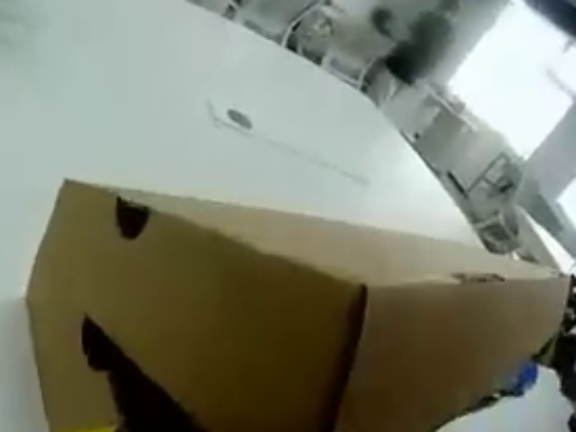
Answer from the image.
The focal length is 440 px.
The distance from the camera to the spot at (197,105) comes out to 53.7cm.
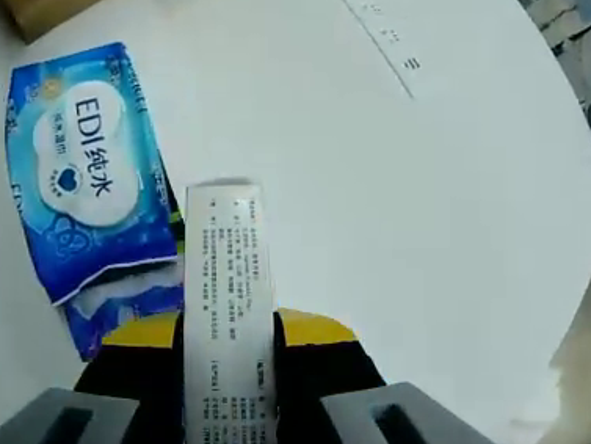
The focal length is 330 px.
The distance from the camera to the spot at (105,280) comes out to 18.0cm.
